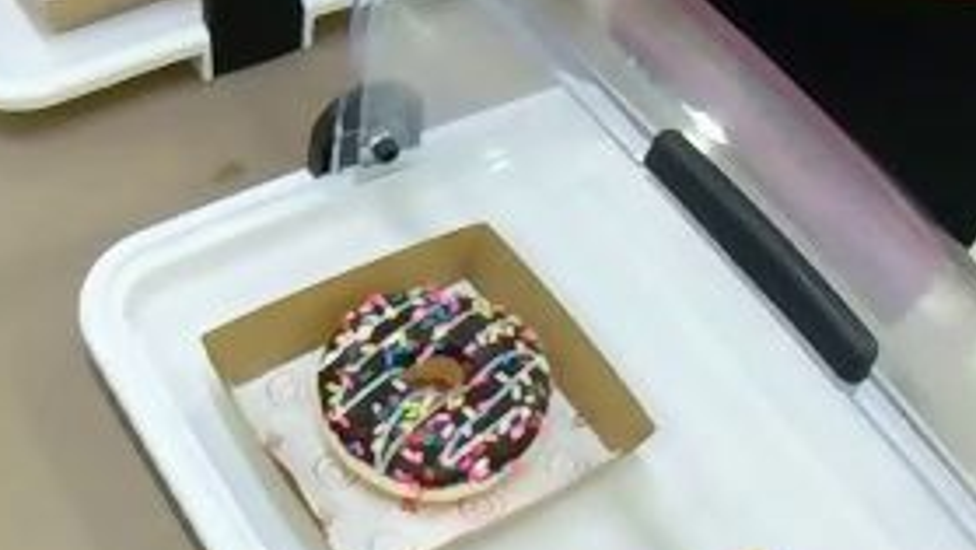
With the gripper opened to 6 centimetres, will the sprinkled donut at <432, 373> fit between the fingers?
no
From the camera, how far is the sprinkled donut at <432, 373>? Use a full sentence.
Along the camera's viewing axis, the sprinkled donut at <432, 373> is 51.1 centimetres out.
